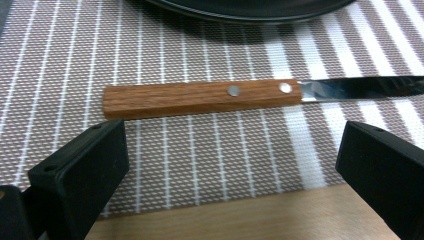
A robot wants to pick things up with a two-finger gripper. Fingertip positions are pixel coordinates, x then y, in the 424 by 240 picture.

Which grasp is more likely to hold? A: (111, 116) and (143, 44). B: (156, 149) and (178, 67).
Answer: B

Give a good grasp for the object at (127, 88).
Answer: [[255, 70], [270, 128]]

